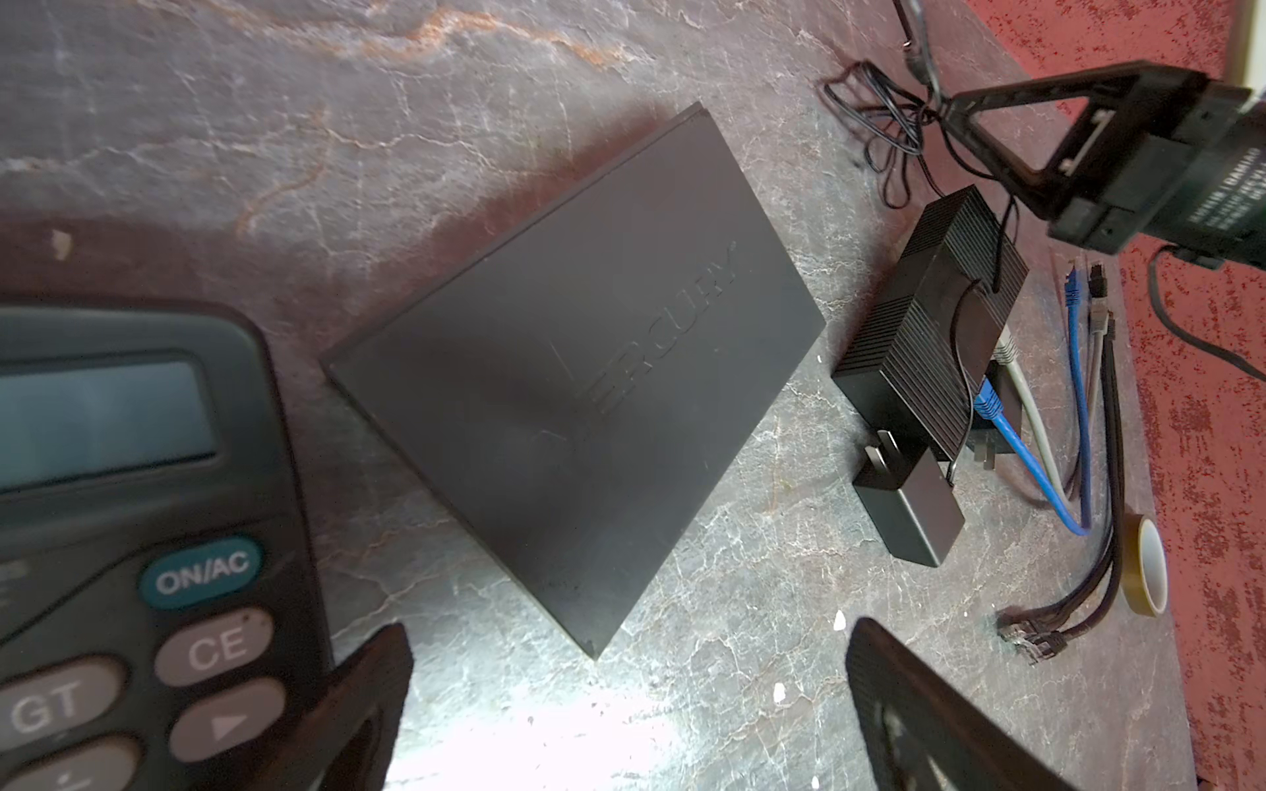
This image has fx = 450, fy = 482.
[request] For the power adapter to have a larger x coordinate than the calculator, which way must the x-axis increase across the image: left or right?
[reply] Right
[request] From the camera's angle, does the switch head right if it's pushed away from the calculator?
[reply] Yes
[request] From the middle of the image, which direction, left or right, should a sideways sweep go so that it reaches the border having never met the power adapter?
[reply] Left
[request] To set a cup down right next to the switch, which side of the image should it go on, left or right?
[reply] Right
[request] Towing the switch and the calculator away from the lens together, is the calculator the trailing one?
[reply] Yes
